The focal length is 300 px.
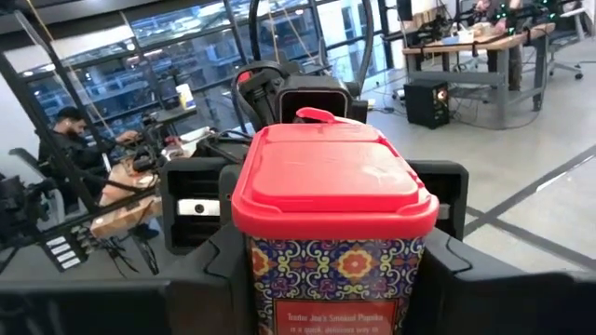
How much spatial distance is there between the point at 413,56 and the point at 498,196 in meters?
2.300

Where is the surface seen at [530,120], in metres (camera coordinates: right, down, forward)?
(2.424, -0.483, 3.098)

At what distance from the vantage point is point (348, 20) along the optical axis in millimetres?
5191

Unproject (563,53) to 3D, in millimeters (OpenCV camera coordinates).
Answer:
(3791, -1609, 4242)

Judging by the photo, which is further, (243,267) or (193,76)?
(193,76)

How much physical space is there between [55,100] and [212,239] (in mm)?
4656

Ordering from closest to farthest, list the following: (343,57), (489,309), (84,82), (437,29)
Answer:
1. (489,309)
2. (437,29)
3. (84,82)
4. (343,57)

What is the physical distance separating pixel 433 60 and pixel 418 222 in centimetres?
441.7

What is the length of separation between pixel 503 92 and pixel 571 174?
118.9 cm

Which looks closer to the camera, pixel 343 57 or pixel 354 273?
pixel 354 273

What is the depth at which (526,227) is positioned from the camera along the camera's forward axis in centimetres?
186.5

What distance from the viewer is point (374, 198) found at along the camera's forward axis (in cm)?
6.2

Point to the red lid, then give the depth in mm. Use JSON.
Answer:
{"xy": [331, 177], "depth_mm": 68}

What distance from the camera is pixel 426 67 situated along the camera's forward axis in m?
3.883

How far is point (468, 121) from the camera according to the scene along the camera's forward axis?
341.9cm

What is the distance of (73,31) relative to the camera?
418.7 centimetres

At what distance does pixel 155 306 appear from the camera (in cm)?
3.5

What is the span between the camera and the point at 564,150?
2.481m
